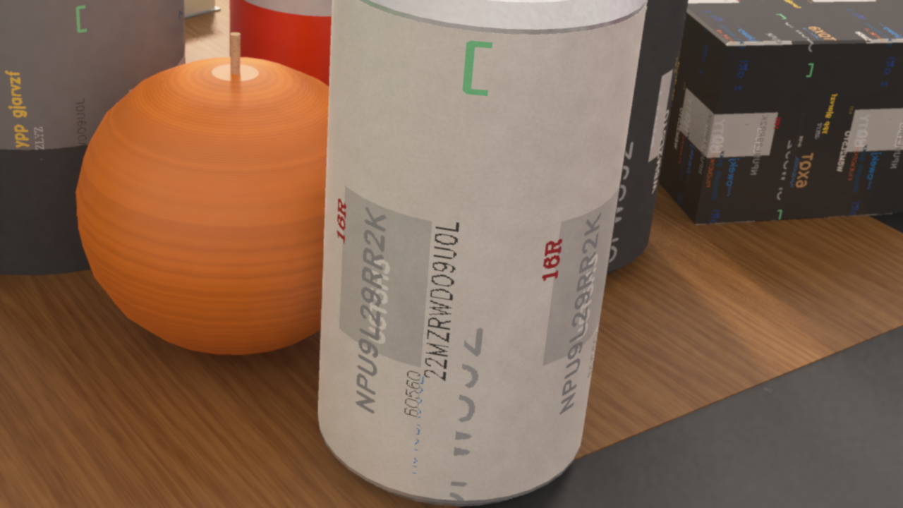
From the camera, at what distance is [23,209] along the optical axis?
15.08 inches

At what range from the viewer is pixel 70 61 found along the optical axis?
1.204ft

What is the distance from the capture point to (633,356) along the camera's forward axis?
1.245ft

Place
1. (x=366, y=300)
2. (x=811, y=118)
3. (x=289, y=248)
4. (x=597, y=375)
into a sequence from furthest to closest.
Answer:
(x=811, y=118) → (x=597, y=375) → (x=289, y=248) → (x=366, y=300)

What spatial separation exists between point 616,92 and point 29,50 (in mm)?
170

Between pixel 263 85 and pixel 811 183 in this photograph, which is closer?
pixel 263 85

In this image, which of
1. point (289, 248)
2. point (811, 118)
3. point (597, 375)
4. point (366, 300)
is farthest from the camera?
point (811, 118)

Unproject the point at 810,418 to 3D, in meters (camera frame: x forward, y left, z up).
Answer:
(0.360, -0.095, -0.044)

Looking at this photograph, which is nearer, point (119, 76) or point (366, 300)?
point (366, 300)

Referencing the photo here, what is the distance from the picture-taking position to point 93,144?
342 mm

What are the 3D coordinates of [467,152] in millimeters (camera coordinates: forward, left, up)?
(269, -3, 20)

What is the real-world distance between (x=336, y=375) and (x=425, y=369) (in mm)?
28

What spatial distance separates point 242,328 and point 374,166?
0.249ft

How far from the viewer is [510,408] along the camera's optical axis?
0.986 ft

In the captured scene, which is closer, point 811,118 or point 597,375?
point 597,375

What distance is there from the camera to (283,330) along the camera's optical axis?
0.341m

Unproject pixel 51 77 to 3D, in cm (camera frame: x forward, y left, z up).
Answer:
(36.7, 10.8, 4.8)

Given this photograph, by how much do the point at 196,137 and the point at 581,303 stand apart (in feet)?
0.329

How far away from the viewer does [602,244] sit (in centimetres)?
29.8

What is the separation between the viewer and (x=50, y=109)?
371 mm

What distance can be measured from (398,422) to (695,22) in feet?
0.666

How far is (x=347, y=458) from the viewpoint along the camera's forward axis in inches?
12.51

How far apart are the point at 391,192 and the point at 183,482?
0.091 meters
